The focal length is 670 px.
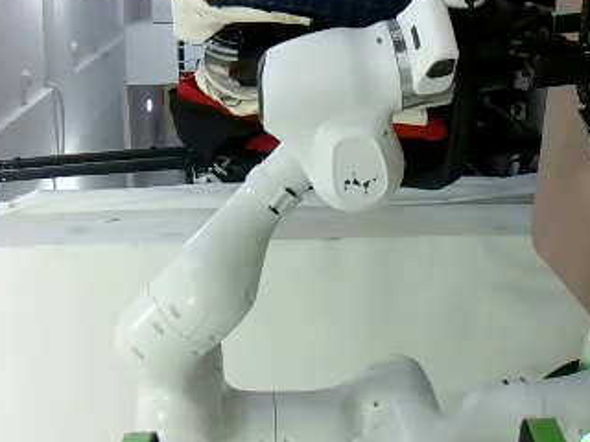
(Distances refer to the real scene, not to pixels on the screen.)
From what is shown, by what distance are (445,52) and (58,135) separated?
11.644ft

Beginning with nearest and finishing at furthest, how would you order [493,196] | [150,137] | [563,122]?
[563,122]
[493,196]
[150,137]

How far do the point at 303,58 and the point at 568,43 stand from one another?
244 millimetres

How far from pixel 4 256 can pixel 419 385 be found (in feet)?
4.31

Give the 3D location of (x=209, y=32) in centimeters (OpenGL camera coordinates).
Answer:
(-23.2, 50.6, -174.5)

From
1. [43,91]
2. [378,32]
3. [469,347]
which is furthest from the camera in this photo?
[43,91]

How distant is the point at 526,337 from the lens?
1.97 m

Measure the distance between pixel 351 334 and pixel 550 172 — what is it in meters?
1.11

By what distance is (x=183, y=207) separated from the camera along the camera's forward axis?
2.09 m

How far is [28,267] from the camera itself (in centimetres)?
178.0

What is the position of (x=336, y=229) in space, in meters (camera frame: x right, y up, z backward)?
(0.115, -0.023, -1.871)

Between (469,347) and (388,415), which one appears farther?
(469,347)

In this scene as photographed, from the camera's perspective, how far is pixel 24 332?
184.5 cm

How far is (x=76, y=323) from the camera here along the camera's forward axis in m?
1.84

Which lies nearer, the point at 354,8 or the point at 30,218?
the point at 354,8

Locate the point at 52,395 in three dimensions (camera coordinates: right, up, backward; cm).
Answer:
(-74.8, -52.5, -192.2)

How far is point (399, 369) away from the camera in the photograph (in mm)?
914

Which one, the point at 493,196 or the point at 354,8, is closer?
the point at 354,8

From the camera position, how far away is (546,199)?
0.90 meters

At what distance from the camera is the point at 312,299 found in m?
1.86

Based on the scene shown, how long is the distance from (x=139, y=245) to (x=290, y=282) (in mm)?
425

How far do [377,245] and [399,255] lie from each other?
71 millimetres

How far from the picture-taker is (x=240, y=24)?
5.677 ft
